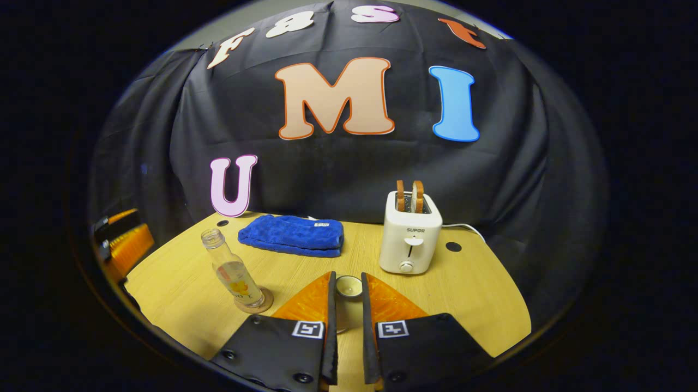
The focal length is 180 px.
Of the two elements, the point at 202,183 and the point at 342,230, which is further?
the point at 202,183

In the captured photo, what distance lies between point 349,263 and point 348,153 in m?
0.370

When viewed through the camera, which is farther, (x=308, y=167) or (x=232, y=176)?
(x=232, y=176)

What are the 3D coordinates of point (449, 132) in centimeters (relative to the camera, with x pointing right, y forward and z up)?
(30.1, 42.0, 23.7)

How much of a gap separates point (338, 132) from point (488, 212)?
595 millimetres

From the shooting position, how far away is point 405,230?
1.036 ft

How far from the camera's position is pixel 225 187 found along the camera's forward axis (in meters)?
0.646

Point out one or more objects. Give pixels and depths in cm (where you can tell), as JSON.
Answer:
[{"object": "teacup lid", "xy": [349, 286]}, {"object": "coaster", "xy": [267, 301], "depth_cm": 26.5}, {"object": "toaster", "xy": [410, 232], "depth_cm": 31.3}, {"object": "water bottle", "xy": [233, 270]}, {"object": "folded cloth", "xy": [291, 236], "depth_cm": 47.4}, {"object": "tabletop", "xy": [468, 294], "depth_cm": 26.4}]

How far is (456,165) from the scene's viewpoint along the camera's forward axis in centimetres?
45.6

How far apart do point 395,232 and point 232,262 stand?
0.296 metres

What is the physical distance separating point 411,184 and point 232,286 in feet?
1.807

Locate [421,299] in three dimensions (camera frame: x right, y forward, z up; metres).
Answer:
(0.148, 0.283, -0.229)

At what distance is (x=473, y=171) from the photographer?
440 millimetres

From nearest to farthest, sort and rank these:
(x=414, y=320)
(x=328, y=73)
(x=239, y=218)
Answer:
1. (x=414, y=320)
2. (x=328, y=73)
3. (x=239, y=218)

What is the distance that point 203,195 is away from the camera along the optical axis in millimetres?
674

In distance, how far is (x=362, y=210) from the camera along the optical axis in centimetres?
60.9

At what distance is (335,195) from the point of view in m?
0.608

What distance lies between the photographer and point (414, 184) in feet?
1.358
